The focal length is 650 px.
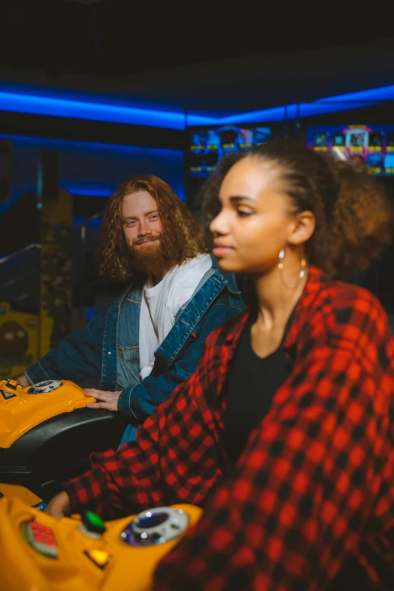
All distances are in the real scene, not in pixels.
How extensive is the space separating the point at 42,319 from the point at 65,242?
24.0 inches

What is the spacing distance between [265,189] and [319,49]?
4424mm

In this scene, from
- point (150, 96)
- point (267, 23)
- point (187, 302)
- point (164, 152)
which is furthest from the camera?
point (164, 152)

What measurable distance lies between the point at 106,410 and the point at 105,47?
3949 millimetres

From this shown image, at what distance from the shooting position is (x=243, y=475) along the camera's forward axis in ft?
2.79

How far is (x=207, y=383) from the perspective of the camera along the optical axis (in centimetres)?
124

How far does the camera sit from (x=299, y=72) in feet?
19.7

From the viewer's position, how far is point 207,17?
4.45 m

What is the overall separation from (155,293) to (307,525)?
1254mm

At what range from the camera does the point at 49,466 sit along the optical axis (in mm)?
1731

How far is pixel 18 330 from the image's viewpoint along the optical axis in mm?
4812

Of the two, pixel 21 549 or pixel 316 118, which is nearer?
pixel 21 549

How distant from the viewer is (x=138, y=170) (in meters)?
9.33

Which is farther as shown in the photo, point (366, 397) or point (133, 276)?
point (133, 276)

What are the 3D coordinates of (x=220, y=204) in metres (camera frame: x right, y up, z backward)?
(0.05, 0.18, -1.27)

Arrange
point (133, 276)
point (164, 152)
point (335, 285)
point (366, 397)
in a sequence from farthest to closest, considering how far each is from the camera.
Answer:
point (164, 152) > point (133, 276) > point (335, 285) > point (366, 397)

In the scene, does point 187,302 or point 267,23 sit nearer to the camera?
point 187,302

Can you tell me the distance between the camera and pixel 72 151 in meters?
8.78

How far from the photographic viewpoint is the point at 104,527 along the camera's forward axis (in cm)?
105

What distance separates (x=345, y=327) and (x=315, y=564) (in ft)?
1.07

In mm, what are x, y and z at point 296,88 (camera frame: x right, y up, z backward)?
(1032, 2150, -6727)

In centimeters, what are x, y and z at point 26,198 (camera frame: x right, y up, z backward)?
(-195, 111, -741)

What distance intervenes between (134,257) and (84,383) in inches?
116
